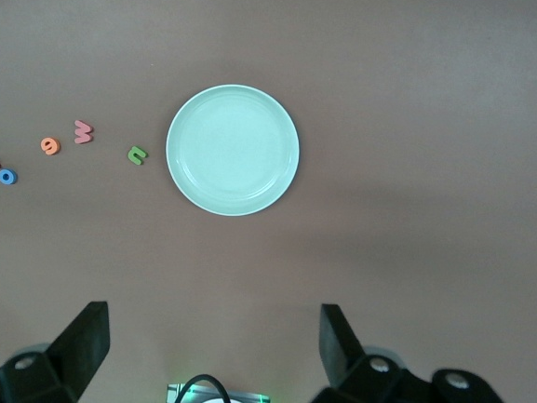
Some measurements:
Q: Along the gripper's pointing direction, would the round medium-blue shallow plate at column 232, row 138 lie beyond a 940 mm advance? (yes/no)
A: No.
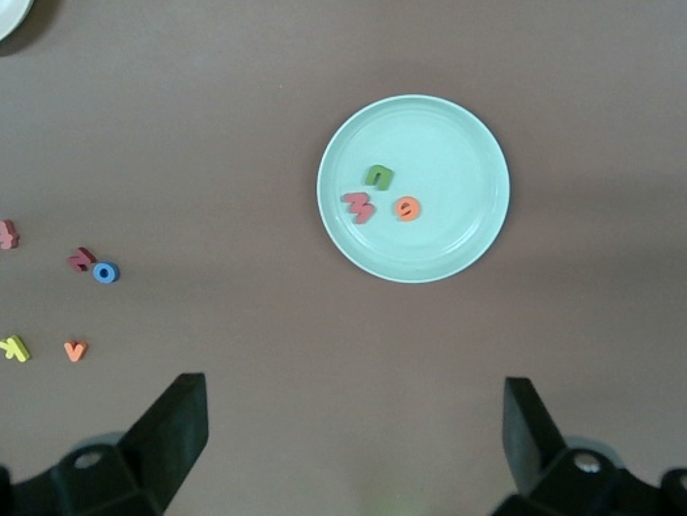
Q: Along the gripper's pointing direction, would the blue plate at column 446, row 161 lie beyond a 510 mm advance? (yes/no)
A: No.
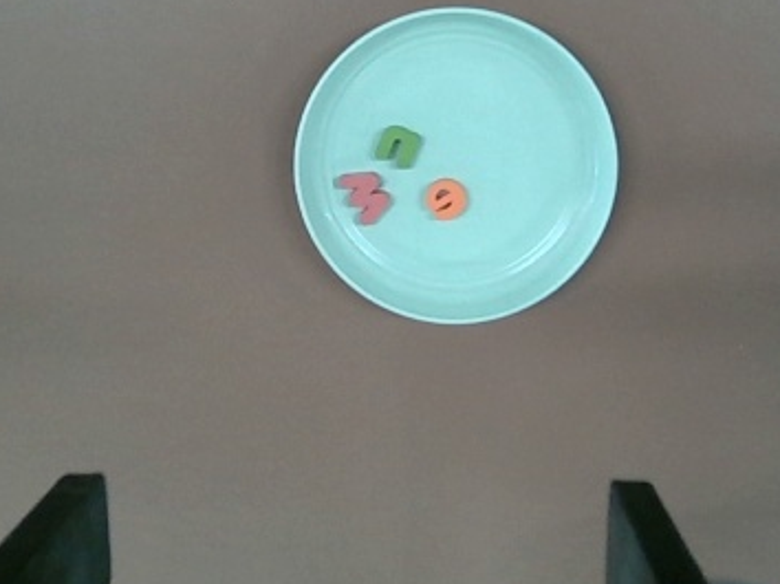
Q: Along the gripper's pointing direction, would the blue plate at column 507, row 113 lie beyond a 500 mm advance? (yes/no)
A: No.
